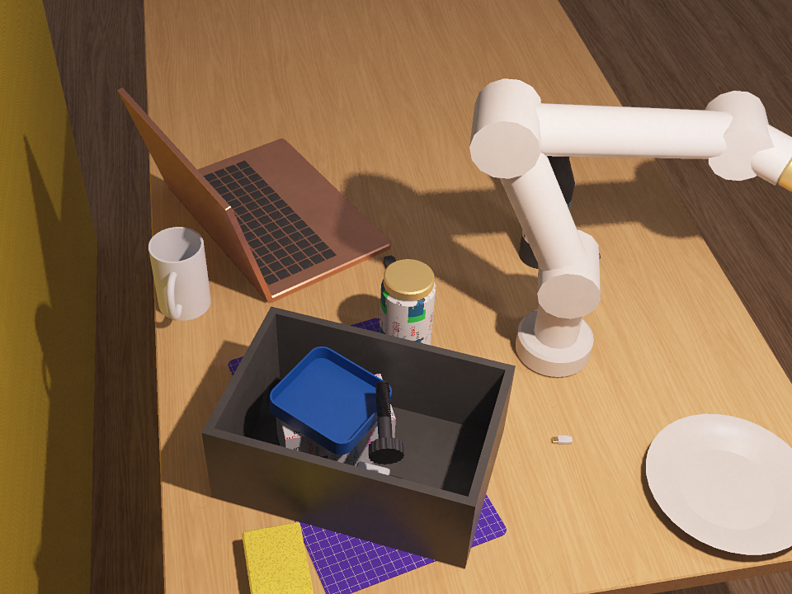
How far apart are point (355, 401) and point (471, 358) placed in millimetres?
142

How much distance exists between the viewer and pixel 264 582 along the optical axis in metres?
1.061

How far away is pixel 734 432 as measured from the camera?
4.077ft

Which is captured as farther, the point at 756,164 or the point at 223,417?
the point at 756,164

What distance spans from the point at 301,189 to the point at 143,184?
4.522ft

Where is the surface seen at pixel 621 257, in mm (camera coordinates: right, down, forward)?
(330, -57, 1483)

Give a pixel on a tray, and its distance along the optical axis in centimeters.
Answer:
(327,400), 115.7 centimeters

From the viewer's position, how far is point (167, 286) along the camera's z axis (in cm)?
128.2

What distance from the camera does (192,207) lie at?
1462mm

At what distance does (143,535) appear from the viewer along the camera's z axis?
6.626ft

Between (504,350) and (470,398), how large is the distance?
0.507 ft

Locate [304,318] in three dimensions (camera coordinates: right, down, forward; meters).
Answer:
(-0.109, 0.025, 1.204)

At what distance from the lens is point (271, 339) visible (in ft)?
3.991

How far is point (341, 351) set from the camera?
1.220 m

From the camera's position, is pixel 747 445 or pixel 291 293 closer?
pixel 747 445

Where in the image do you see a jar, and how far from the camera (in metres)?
(407, 301), 1.228 metres

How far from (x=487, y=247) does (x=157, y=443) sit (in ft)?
3.358

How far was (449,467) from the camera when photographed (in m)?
1.201

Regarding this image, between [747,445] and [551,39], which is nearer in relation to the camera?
[747,445]
